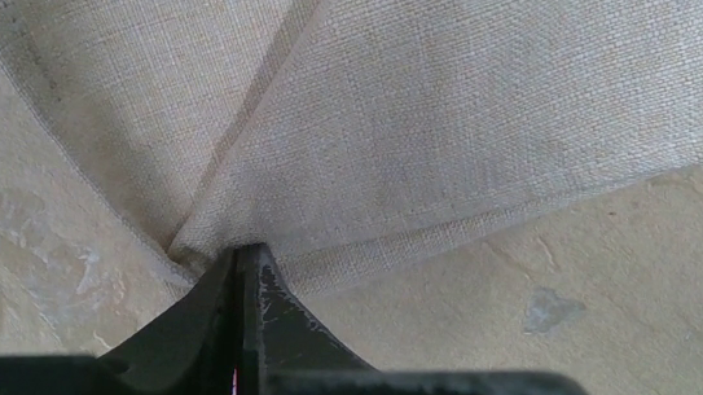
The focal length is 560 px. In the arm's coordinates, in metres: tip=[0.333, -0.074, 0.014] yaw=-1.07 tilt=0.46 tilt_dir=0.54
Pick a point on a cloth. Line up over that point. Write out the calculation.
Cloth: at (350, 51)
Spot straight below the gripper: (248, 249)
Offset right in the picture: about 0.024 m
Offset up in the picture: about 0.054 m
Picture right, in the arm's axes = (cos(yaw), sin(yaw)) = (cos(-1.07), sin(-1.07)) = (0.480, -0.877)
Picture up, in the arm's axes = (-sin(yaw), cos(yaw)) = (0.877, 0.480)
Move = offset right * picture right + offset up * picture up = 0.024 * (0.480, -0.877) + 0.054 * (0.877, 0.480) = (0.059, 0.005) m
Target = tip + move = (0.333, -0.074) + (0.059, 0.005) = (0.392, -0.069) m
Distance to move = sqrt(0.059^2 + 0.005^2) = 0.059 m
Lined up to begin with (within 0.02 m)? 0.059 >= 0.02, so no
